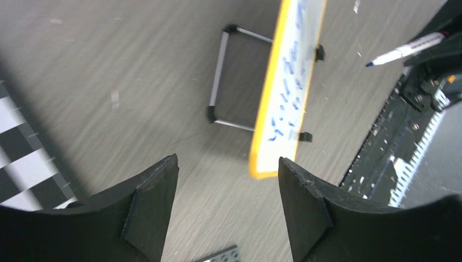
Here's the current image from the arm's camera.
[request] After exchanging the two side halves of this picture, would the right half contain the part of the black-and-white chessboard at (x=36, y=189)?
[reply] yes
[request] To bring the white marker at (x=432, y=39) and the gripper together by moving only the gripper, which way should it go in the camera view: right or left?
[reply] right
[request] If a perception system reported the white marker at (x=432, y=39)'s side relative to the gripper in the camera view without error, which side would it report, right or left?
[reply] right
